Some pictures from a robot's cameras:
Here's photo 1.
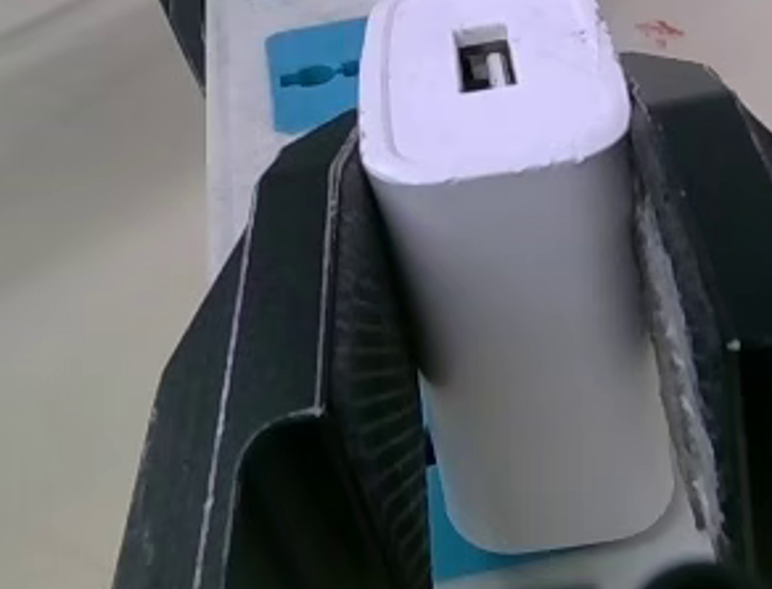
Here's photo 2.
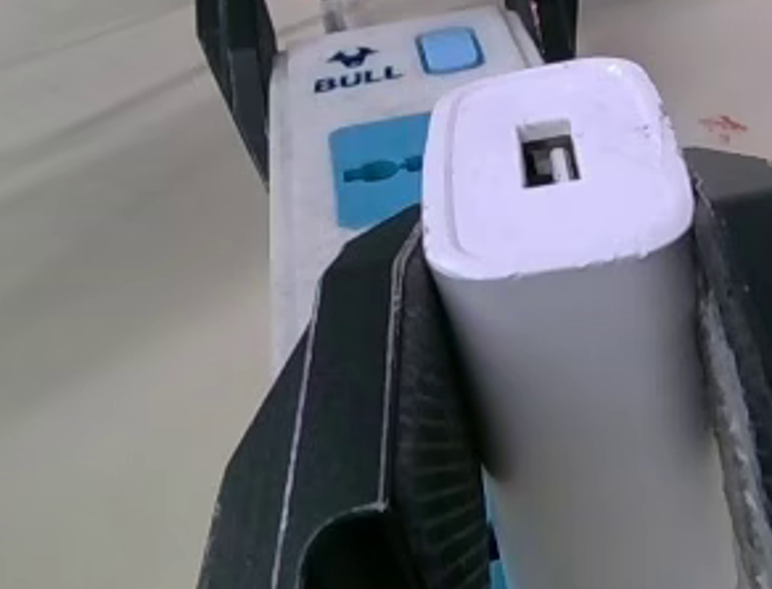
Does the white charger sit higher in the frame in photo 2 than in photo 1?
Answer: No.
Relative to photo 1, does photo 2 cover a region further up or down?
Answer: Up.
